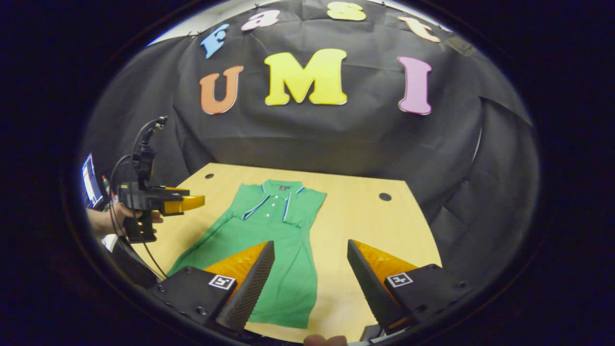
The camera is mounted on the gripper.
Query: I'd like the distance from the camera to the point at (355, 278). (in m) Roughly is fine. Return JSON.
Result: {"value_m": 0.28}
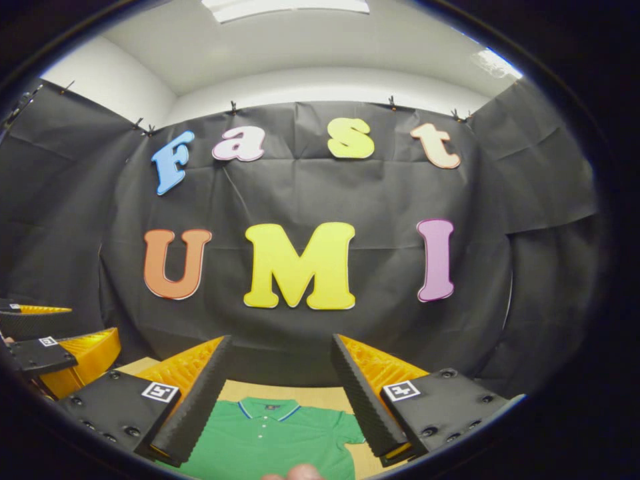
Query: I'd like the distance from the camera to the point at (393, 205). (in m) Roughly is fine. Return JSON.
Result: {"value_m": 0.74}
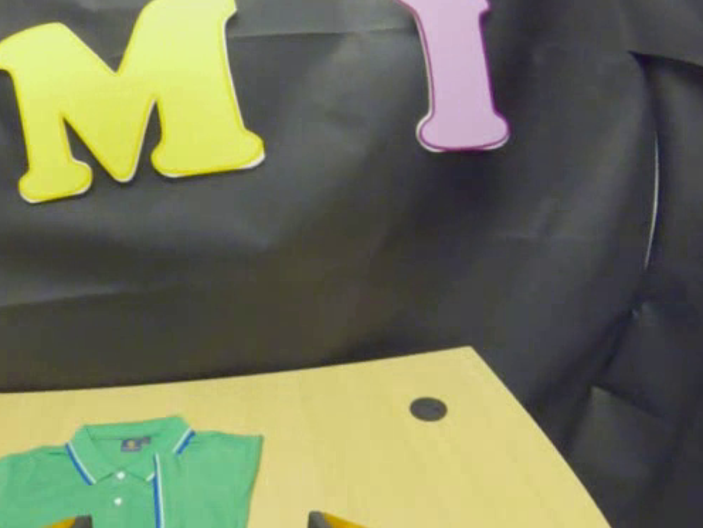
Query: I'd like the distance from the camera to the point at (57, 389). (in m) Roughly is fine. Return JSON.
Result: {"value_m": 0.62}
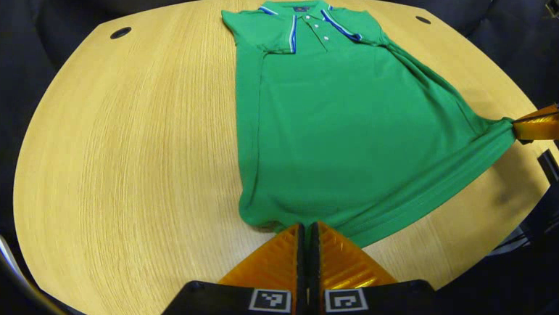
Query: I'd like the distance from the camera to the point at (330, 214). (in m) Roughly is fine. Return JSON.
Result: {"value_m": 0.20}
